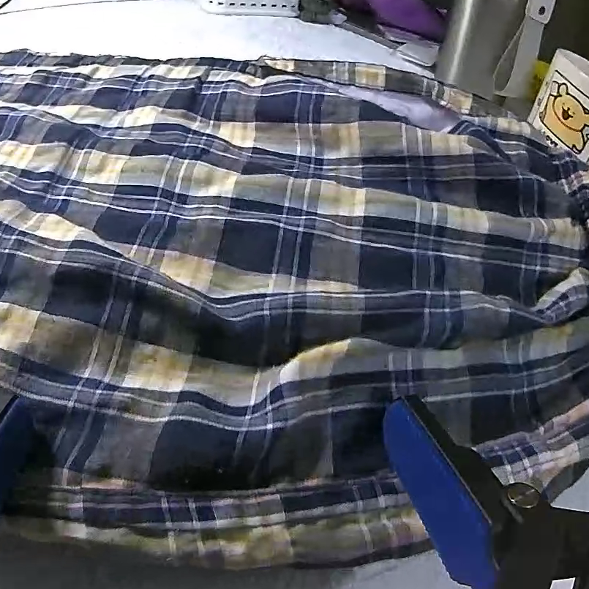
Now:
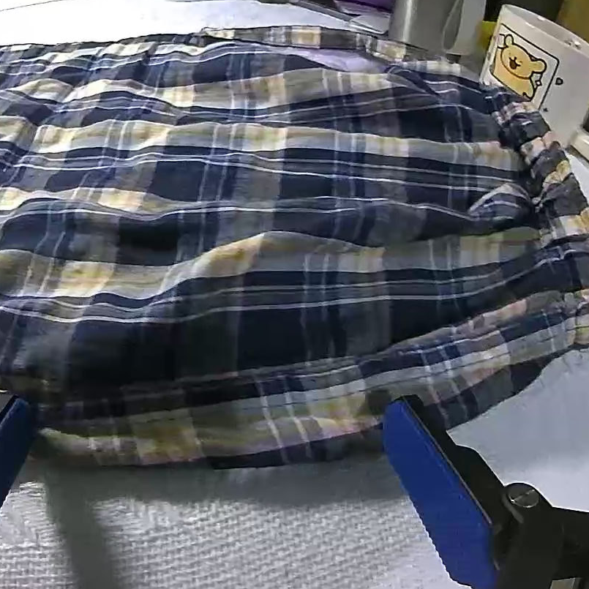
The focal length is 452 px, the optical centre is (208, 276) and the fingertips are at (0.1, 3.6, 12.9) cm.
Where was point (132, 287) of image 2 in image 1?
[222, 389]
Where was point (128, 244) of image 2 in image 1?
[207, 334]
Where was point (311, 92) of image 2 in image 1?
[388, 148]
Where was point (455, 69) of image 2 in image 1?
[524, 128]
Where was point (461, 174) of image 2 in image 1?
[534, 252]
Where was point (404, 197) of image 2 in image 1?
[481, 279]
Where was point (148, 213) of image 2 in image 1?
[225, 294]
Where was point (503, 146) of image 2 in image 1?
[573, 224]
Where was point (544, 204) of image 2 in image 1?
out of view
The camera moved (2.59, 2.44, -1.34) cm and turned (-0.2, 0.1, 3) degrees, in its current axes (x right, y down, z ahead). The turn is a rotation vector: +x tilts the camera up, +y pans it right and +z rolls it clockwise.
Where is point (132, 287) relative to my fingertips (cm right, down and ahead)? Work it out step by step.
Same point in image 1: (222, 389)
Lens distortion: small
Corrected for the turn = (222, 389) rotated by (0.2, -0.1, -3) degrees = (227, 386)
Shift in y = 386 - 287 = 99 px
Pixels from centre = 386 - 276 = 110 px
Depth = (focal length · move down - pixels from centre · move ahead) / shift = (452 · 2.44 - 110 · (-1.34)) / 99 = (1102.88 - (-147.4)) / 99 = 1250.28 / 99 = 12.6 cm
Right of the camera = (x - centre x) · depth / focal length = (132 - 208) · 12.6 / 452 = -2.1 cm
Down from the camera = (y - centre y) · depth / focal length = (287 - 276) · 12.6 / 452 = 0.3 cm
Offset = (right, down, depth) - fingertips = (-2.1, 0.3, 12.6) - (0.1, 3.6, 12.9) = (-2.2, -3.3, -0.3) cm
Is that point where the fingertips would close? no
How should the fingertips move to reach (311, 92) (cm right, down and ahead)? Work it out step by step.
Same point in image 1: (388, 148)
Lens distortion: too large to triangulate
Depth by eye ≈ 18.2 cm
Right of the camera ≈ 4.5 cm
Down from the camera ≈ -8.0 cm
Offset = (right, down, depth) - fingertips = (4.5, -8.0, 18.2) - (0.1, 3.6, 12.9) = (4.4, -11.6, 5.3) cm
Is that point where the fingertips would close? no
